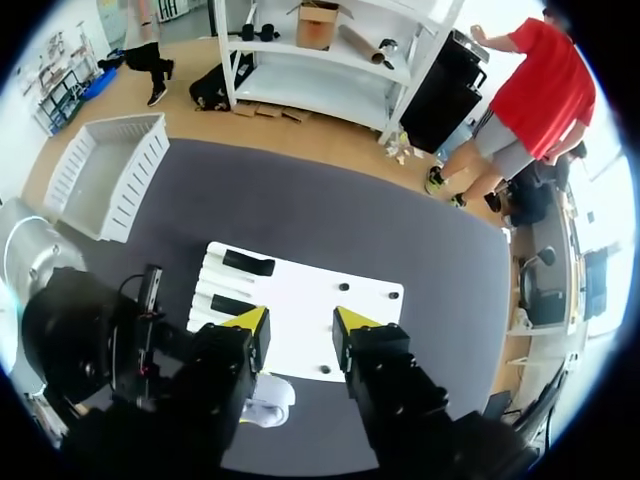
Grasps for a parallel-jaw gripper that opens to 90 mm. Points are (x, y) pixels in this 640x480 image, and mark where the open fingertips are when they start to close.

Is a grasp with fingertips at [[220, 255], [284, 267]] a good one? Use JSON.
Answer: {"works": true}

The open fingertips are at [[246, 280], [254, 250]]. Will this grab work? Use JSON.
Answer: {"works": true}

